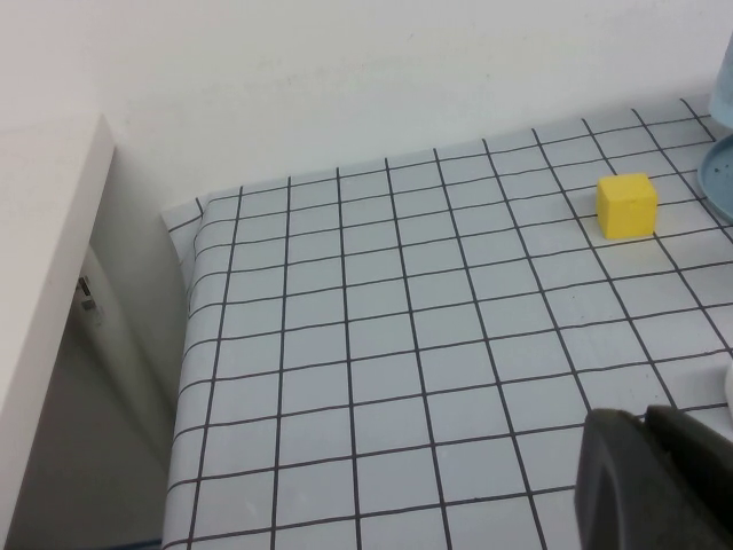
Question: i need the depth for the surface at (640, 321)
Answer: 501mm

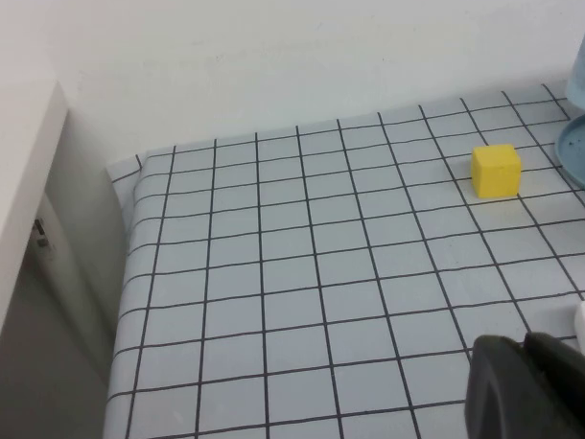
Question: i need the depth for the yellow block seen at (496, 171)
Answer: 560mm

